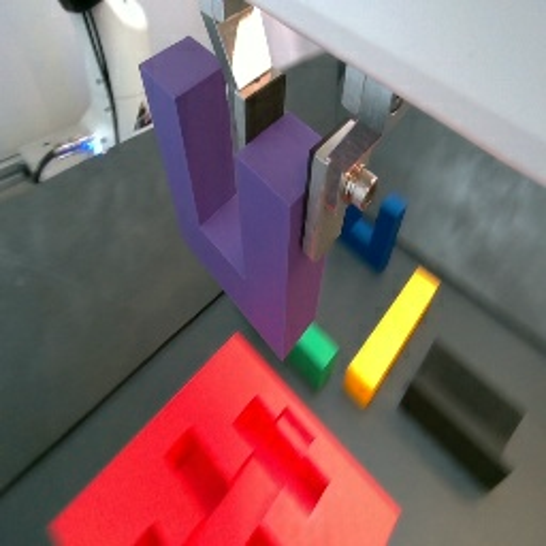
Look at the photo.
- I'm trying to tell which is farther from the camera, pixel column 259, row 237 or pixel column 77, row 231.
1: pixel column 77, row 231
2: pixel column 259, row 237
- 1
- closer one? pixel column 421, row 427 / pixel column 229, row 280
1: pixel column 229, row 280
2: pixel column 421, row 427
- 1
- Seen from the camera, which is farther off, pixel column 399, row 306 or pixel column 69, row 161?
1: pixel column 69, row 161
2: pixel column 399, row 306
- 1
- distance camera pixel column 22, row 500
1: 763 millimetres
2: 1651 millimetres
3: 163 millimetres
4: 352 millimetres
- 4
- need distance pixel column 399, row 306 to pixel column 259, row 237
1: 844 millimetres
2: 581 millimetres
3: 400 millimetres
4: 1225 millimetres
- 3
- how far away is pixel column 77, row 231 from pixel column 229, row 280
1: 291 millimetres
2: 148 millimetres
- 1
